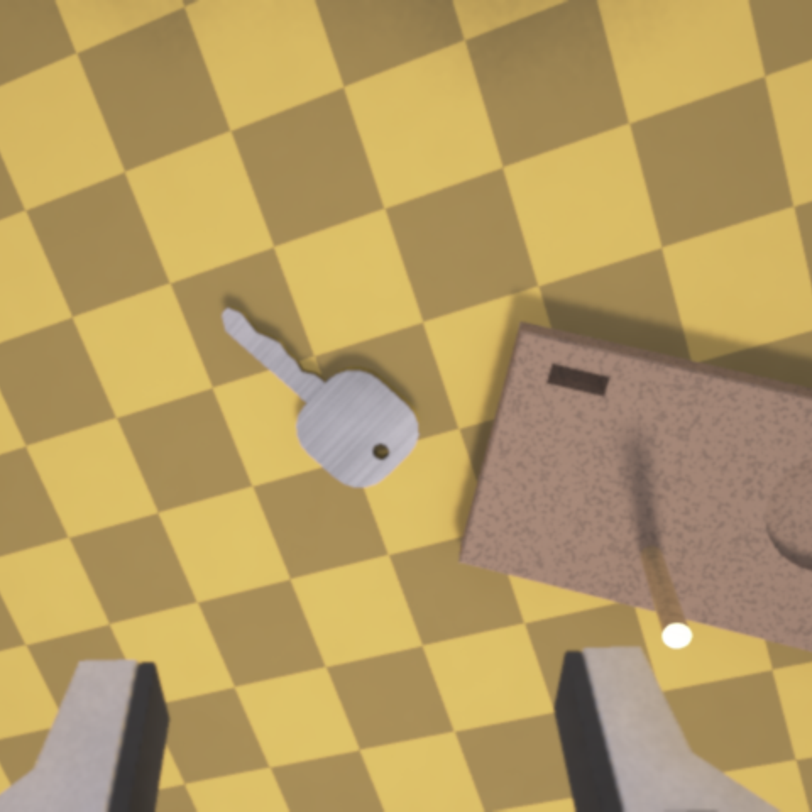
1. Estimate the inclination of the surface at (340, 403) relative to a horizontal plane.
About 0°.
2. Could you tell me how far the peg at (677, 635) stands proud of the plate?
About 3 centimetres.
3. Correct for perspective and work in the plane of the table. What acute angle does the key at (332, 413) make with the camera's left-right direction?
About 42°.
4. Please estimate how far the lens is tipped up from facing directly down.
About 19°.
